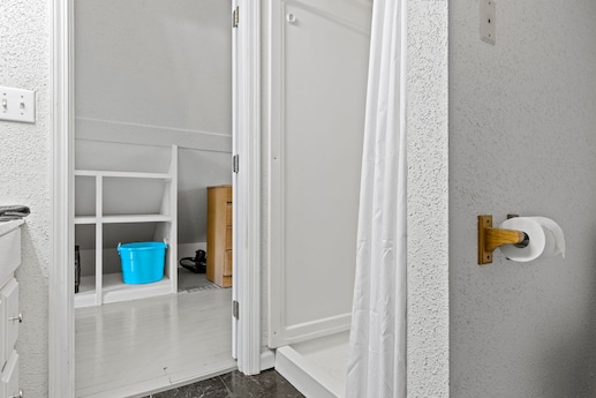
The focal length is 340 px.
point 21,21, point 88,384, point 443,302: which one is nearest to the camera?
point 443,302

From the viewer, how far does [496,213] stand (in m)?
0.82

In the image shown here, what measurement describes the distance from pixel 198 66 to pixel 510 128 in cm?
232

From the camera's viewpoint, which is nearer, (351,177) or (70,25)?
(70,25)

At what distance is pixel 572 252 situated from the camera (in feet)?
3.61

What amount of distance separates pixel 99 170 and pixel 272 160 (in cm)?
186

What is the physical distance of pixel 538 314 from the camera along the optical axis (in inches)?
37.5

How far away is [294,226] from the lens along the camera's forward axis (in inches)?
67.2

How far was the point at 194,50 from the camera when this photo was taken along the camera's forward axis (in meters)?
2.50

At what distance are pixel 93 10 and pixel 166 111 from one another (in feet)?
2.61

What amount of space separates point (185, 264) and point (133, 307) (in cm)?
121

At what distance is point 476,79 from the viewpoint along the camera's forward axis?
0.77 meters

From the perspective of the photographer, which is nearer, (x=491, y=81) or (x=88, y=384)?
(x=491, y=81)

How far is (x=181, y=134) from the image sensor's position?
2915mm

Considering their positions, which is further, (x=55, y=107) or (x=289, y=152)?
(x=289, y=152)

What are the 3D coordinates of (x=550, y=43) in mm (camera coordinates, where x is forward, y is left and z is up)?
(985, -721, 443)

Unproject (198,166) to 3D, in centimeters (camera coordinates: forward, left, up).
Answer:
(325, 96, 31)

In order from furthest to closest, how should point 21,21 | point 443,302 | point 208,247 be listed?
point 208,247
point 21,21
point 443,302

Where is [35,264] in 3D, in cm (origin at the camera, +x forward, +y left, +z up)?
(114, 90, -22)

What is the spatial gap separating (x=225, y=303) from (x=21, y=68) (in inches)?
76.1

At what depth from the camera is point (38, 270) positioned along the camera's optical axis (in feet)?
3.74

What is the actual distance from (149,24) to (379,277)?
231 cm

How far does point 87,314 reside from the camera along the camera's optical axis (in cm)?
233
